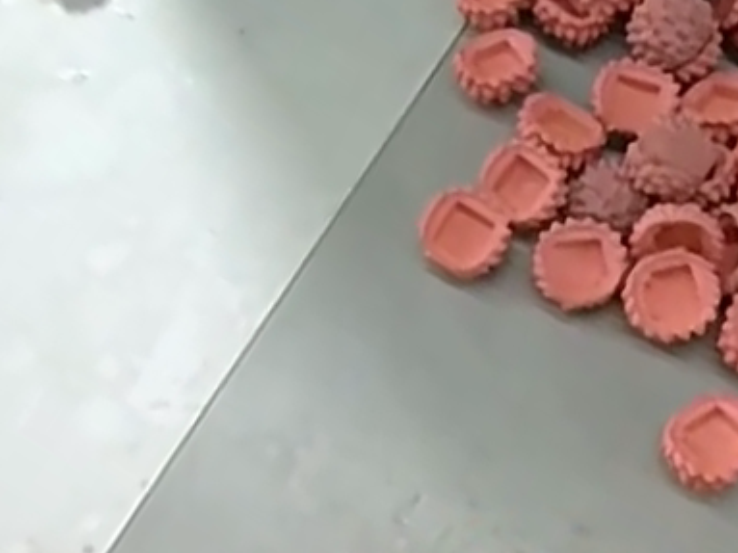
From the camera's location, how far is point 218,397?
0.259 m

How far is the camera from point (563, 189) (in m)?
0.259

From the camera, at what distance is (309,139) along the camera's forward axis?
284mm

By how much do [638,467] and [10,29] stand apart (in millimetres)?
191

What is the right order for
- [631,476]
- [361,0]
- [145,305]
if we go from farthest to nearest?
[361,0] > [145,305] > [631,476]

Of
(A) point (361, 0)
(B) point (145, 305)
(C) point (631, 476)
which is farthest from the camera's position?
(A) point (361, 0)

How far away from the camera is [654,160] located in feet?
0.819

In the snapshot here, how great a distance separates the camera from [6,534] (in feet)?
0.824

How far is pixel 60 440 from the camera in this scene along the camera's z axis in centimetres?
25.7

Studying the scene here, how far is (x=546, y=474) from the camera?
24.5 cm

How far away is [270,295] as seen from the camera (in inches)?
10.50

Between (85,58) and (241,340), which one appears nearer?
(241,340)

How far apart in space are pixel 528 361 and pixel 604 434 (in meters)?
0.023

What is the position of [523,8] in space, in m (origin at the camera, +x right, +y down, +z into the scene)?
(0.038, -0.067, 0.282)

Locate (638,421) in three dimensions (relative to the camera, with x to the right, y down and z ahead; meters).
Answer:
(0.058, 0.031, 0.247)

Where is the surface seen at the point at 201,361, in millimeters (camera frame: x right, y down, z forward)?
(-37, 19, 262)

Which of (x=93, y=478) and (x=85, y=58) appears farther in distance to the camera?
(x=85, y=58)

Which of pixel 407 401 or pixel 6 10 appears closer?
pixel 407 401

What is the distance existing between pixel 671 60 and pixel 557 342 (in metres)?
0.073

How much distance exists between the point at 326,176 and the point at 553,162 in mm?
55

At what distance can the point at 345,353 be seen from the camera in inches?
10.25

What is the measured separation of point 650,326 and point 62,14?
172 mm
